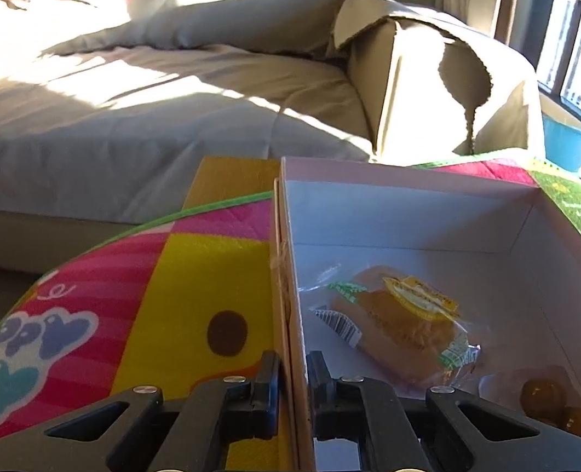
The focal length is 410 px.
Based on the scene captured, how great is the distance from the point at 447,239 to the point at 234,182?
189mm

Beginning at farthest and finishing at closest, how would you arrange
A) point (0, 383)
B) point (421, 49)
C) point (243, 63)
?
1. point (243, 63)
2. point (421, 49)
3. point (0, 383)

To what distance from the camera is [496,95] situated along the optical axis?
22.62 inches

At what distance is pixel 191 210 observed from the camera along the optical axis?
0.32m

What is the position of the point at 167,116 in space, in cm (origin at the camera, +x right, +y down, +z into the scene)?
(-21.1, -20.8, 66.8)

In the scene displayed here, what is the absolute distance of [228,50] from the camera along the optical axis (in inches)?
40.18

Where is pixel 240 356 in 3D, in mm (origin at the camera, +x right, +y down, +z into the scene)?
(-26, 62, 205)

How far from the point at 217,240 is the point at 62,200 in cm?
57.0

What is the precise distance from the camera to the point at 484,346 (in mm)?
210

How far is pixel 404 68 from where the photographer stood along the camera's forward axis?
581mm

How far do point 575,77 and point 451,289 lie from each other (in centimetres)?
350.0

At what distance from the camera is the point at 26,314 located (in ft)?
0.70

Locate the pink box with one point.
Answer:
(288,229)

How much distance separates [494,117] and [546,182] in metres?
0.22

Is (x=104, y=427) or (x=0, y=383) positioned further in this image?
(x=0, y=383)

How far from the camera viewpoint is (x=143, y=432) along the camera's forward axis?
0.243 ft

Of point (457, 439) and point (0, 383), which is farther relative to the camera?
point (0, 383)

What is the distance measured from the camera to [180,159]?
2.161 ft
